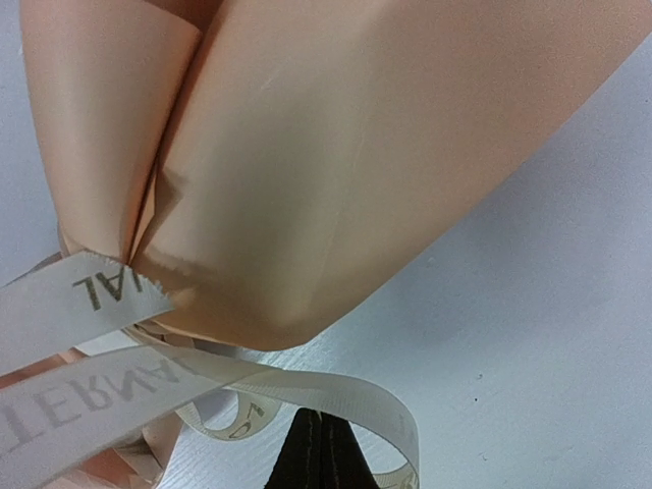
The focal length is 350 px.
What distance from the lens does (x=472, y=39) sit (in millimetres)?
61

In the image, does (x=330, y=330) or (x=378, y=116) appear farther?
(x=330, y=330)

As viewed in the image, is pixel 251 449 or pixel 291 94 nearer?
pixel 291 94

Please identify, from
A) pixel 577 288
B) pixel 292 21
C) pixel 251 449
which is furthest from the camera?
pixel 251 449

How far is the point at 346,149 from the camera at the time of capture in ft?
0.246

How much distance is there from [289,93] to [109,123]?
0.038 metres

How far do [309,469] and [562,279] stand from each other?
0.479 ft

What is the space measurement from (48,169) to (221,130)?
1.76 inches

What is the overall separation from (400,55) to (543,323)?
14.5 cm

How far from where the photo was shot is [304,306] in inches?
3.78

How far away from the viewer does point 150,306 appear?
86 mm

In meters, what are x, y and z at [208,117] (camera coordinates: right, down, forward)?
(-0.024, -0.028, 0.070)

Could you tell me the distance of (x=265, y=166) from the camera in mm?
77

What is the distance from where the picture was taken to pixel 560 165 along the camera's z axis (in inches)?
5.43

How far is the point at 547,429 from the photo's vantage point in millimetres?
146

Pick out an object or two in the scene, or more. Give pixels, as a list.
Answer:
- ribbon (307,380)

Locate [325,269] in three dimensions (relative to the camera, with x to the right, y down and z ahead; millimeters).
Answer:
(2, 6, 90)

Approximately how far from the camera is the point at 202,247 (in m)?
0.085
